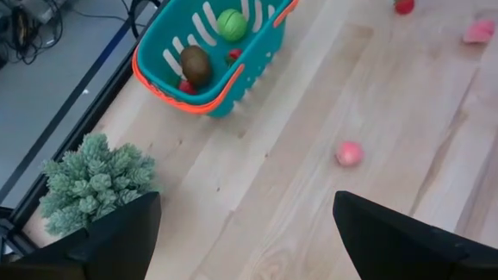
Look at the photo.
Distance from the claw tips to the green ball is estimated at 411 millimetres.
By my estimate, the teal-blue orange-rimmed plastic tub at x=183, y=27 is 441 millimetres from the camera.
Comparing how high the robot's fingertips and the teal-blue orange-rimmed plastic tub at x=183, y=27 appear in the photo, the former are lower.
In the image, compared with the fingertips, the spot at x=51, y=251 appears lower.
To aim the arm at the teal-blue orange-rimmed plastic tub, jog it 77 millimetres left and 100 millimetres up.
